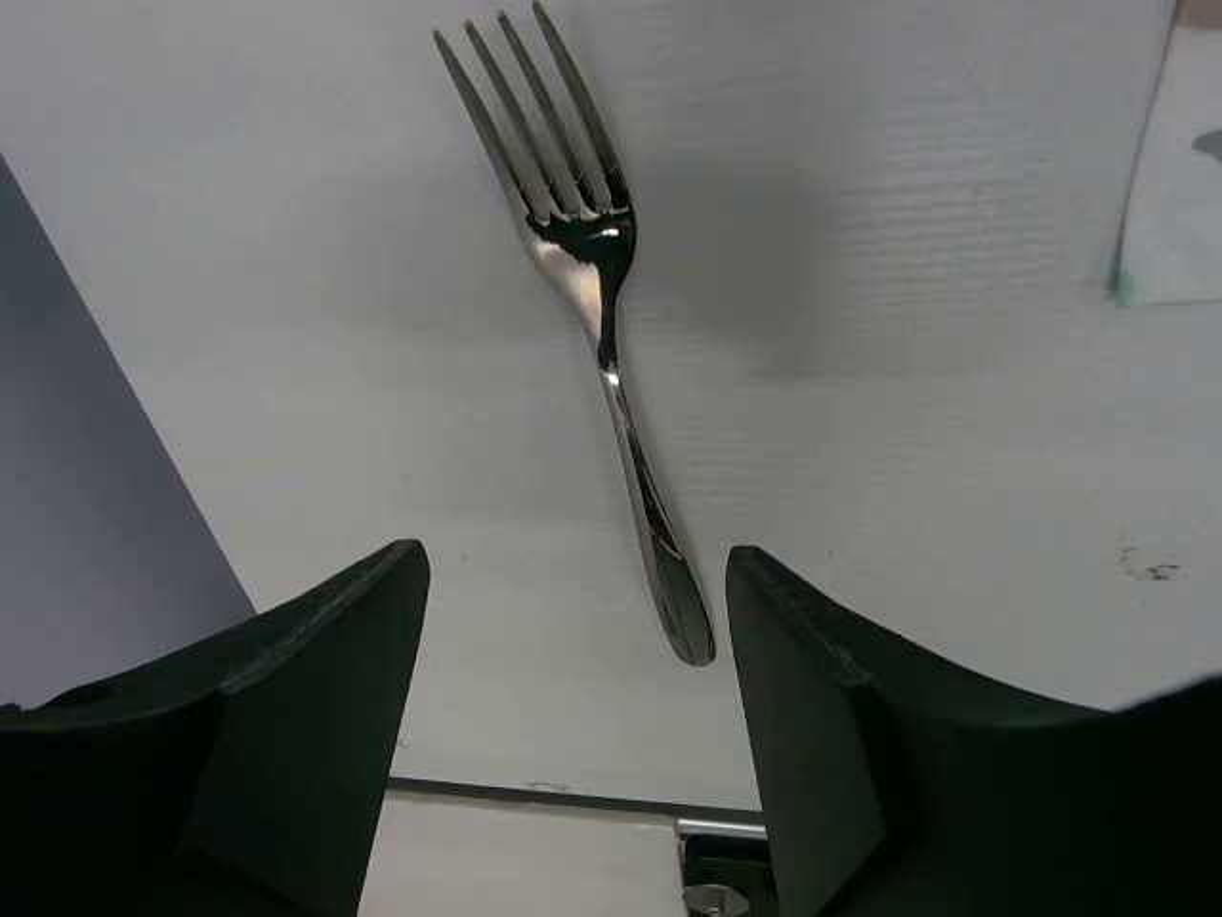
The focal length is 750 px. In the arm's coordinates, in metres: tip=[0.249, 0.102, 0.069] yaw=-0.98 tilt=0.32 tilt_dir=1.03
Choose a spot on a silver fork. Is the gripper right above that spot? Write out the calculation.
Silver fork: at (575, 218)
Spot straight below the gripper: (613, 421)
Error right in the picture: about -0.009 m
Error up in the picture: about 0.052 m
Picture right, in the arm's axes = (cos(yaw), sin(yaw)) = (cos(-0.98), sin(-0.98)) = (0.557, -0.830)
Picture up, in the arm's axes = (-sin(yaw), cos(yaw)) = (0.830, 0.557)
Move = error right * picture right + error up * picture up = -0.009 * (0.557, -0.830) + 0.052 * (0.830, 0.557) = (0.038, 0.036) m
New position = tip + move = (0.249, 0.102) + (0.038, 0.036) = (0.287, 0.138) m
Length of the move = sqrt(0.038^2 + 0.036^2) = 0.052 m
Lined up (within 0.02 m)? 0.052 >= 0.02, so no
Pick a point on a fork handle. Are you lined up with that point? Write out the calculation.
Fork handle: at (669, 572)
Spot straight below the gripper: (613, 421)
Error right in the picture: about 0.017 m
Error up in the picture: about -0.052 m
Picture right, in the arm's axes = (cos(yaw), sin(yaw)) = (cos(-0.98), sin(-0.98)) = (0.557, -0.830)
Picture up, in the arm's axes = (-sin(yaw), cos(yaw)) = (0.830, 0.557)
Move = error right * picture right + error up * picture up = 0.017 * (0.557, -0.830) + (-0.052) * (0.830, 0.557) = (-0.034, -0.043) m
New position = tip + move = (0.249, 0.102) + (-0.034, -0.043) = (0.215, 0.059) m
Length of the move = sqrt((-0.034)^2 + (-0.043)^2) = 0.055 m
Lined up (within 0.02 m)? 0.055 >= 0.02, so no
